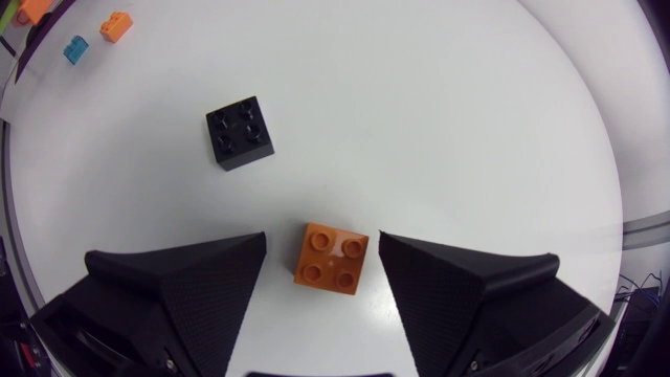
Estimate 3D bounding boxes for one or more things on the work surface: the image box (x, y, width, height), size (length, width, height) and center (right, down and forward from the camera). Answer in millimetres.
1. black toy brick: [206, 96, 68, 75]; [34, 31, 22]; [-53, -29, 125] mm

